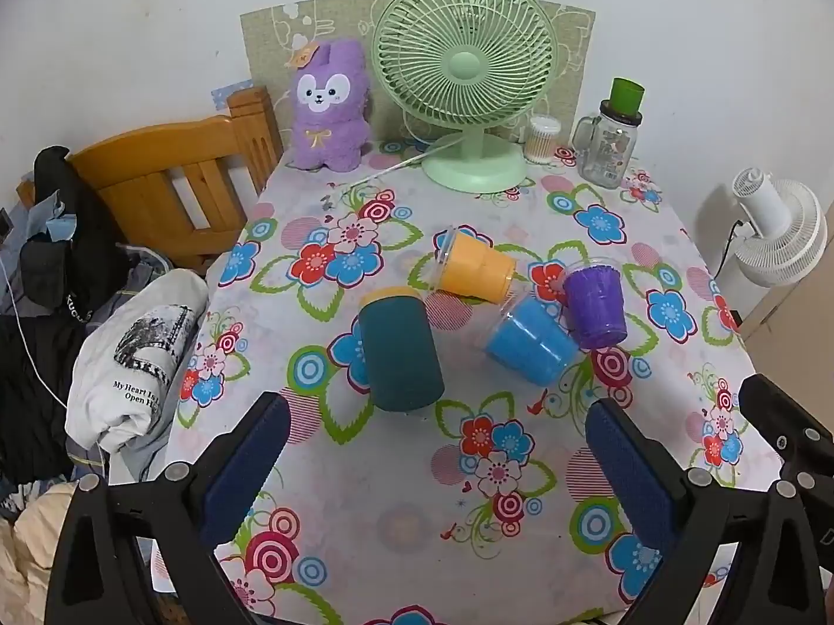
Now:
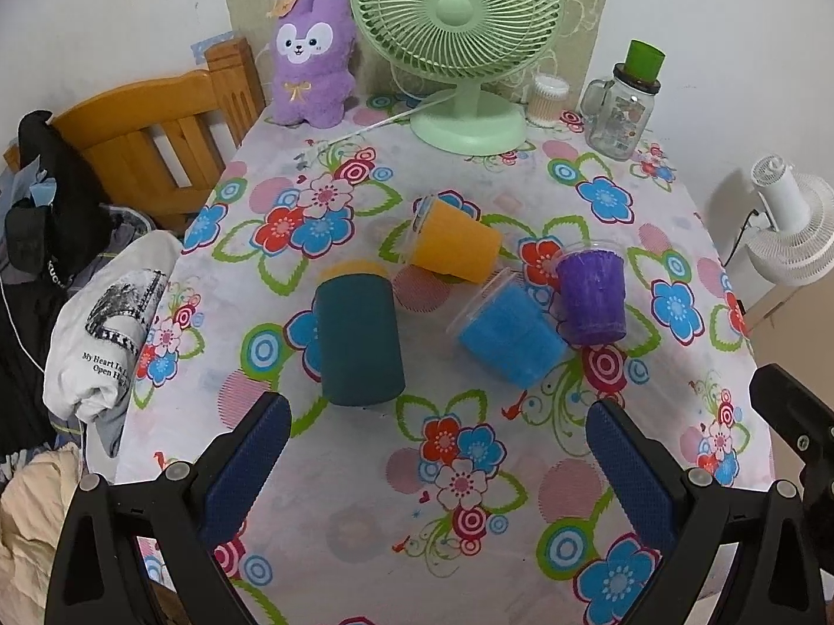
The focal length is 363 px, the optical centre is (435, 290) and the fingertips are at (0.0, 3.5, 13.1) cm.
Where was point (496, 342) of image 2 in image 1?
[519, 350]
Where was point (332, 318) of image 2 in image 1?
[375, 336]
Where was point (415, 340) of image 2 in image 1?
[446, 354]
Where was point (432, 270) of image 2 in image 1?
[456, 293]
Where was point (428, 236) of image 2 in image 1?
[452, 263]
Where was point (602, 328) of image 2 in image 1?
[606, 330]
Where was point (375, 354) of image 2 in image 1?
[416, 365]
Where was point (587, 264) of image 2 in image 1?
[589, 278]
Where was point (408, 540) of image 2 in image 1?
[454, 527]
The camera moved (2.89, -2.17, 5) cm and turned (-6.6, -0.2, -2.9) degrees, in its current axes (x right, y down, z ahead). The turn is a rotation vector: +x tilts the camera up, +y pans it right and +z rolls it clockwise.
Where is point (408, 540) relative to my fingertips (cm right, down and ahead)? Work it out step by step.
Same point in image 1: (454, 527)
Lens distortion: too large to triangulate
Depth ≈ 23.1 cm
Right of the camera ≈ -2.1 cm
Down from the camera ≈ 19.3 cm
Offset = (right, down, depth) - fingertips = (-2.1, 19.3, 23.1) - (0.0, 3.5, 13.1) = (-2.1, 15.8, 10.0) cm
Between the fingers? no
